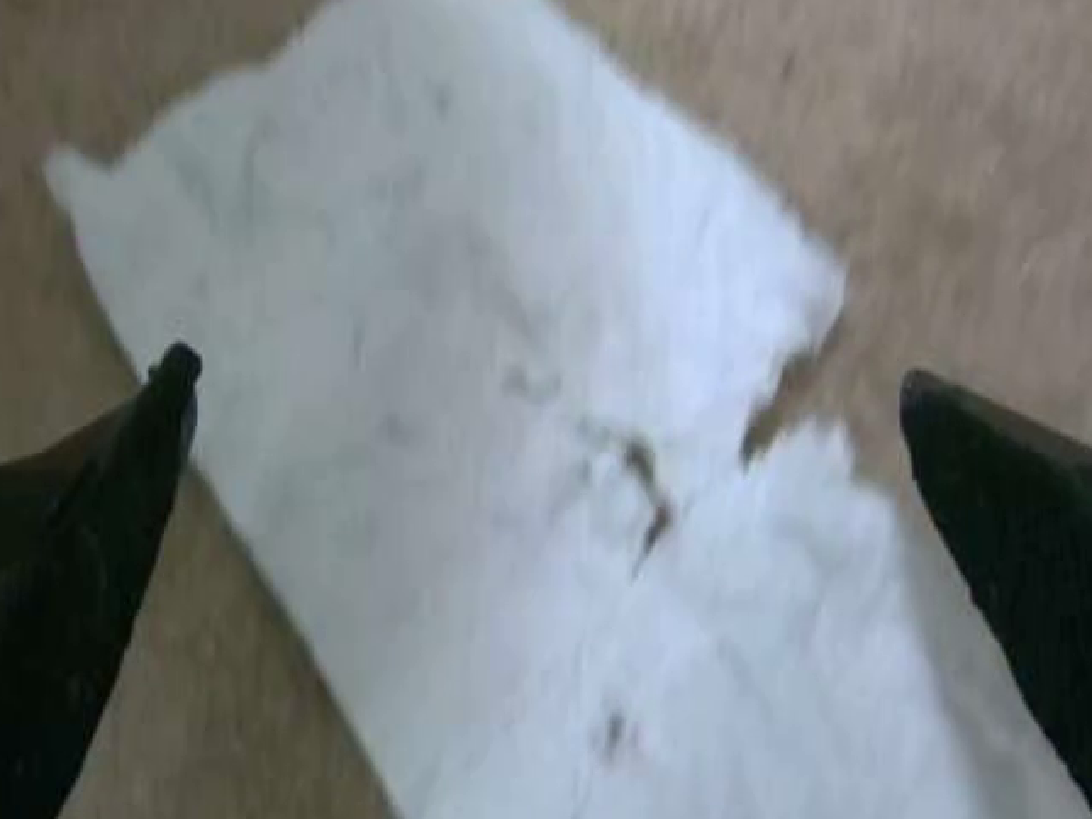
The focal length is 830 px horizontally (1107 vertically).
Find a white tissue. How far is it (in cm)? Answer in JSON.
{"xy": [458, 270], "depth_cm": 18.7}
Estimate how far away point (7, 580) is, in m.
0.080
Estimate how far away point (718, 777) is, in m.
0.149
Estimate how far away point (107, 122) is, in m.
0.217
